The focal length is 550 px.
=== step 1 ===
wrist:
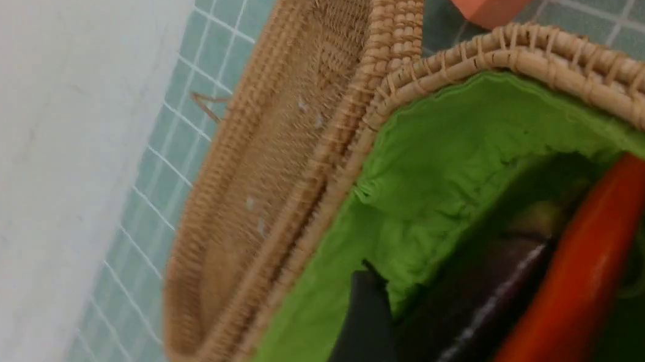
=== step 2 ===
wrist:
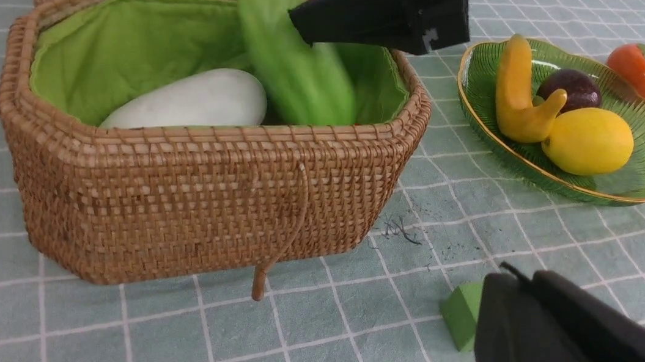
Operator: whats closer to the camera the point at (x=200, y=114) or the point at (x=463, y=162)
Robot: The point at (x=200, y=114).
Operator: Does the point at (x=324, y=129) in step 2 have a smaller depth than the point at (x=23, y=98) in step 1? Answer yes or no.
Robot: Yes.
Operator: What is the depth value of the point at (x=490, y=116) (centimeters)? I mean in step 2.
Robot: 60.0cm.
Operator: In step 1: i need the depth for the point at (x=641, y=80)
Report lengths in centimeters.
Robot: 14.2cm.
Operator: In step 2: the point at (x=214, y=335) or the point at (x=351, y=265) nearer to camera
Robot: The point at (x=214, y=335).
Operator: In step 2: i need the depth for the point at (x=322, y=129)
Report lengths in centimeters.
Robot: 32.7cm.
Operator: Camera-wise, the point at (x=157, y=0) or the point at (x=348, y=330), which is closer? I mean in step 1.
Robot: The point at (x=348, y=330).
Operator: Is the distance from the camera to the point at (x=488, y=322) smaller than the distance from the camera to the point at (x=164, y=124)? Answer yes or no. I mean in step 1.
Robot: Yes.
